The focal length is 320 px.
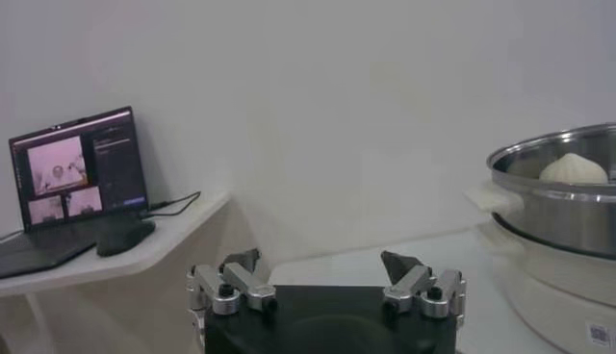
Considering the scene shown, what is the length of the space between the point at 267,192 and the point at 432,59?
0.468 metres

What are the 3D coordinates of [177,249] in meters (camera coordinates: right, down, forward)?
(-0.344, 0.177, 0.834)

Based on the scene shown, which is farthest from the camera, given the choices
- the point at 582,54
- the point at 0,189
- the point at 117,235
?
the point at 0,189

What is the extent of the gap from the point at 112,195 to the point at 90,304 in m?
0.384

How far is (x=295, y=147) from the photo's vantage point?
735mm

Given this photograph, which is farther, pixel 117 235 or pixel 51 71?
pixel 51 71

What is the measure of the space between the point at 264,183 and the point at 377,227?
288 millimetres

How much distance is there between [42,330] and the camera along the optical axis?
3.106 feet

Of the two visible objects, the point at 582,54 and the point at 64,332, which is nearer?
the point at 582,54

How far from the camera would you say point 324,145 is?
725 millimetres

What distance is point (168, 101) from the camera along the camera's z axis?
2.489 ft

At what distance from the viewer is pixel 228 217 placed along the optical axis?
79.4 cm

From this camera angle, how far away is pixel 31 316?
937 mm

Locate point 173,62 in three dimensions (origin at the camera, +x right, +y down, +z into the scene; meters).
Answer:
(-0.314, -0.281, 0.738)

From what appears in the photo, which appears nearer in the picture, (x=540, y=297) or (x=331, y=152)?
(x=540, y=297)

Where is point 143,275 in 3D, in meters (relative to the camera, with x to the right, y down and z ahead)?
(-0.450, 0.256, 0.865)

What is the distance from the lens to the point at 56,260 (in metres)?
0.510

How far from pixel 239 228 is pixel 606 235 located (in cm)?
67.9

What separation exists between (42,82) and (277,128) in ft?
2.025

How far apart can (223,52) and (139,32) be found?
0.698 ft

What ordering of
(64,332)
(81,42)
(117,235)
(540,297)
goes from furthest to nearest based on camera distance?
(64,332)
(81,42)
(117,235)
(540,297)

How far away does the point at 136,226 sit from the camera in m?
0.540

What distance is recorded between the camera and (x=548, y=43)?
2.050 feet
